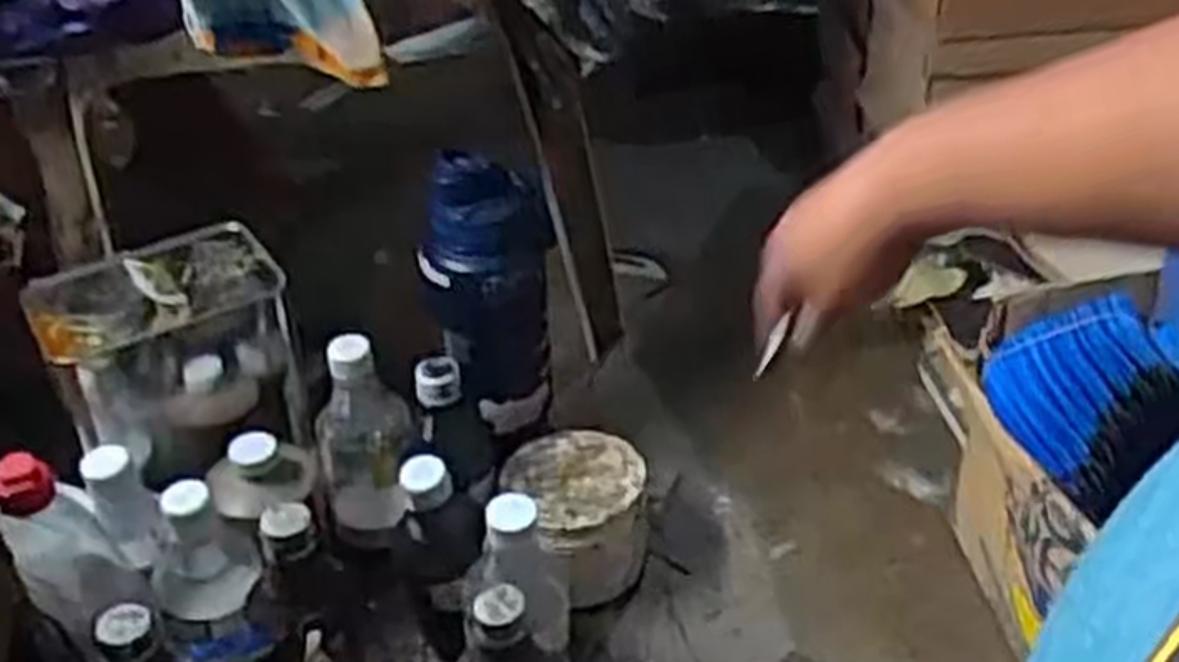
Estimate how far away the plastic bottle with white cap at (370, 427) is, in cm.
93.8
